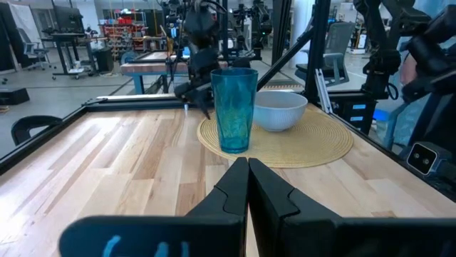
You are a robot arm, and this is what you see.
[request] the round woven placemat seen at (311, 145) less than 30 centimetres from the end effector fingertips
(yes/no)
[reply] No.
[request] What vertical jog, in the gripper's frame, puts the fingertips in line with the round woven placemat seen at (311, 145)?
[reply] 14.9 centimetres down.
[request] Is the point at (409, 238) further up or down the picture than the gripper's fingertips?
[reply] Down.
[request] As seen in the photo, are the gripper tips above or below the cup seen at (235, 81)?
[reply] Below.
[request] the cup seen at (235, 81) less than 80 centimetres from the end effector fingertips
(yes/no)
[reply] Yes.
